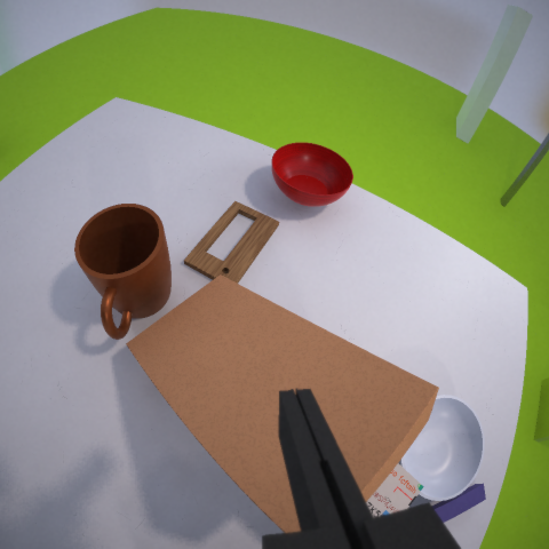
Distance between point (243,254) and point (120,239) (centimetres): 13 centimetres
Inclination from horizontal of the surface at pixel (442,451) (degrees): 0 degrees
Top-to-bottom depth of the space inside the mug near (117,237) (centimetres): 9 centimetres
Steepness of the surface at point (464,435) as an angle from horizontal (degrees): 46 degrees
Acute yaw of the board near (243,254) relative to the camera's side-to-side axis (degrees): 62 degrees
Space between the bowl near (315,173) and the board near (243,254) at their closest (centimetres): 3 centimetres
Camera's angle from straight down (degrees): 33 degrees
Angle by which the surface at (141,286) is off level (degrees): 89 degrees
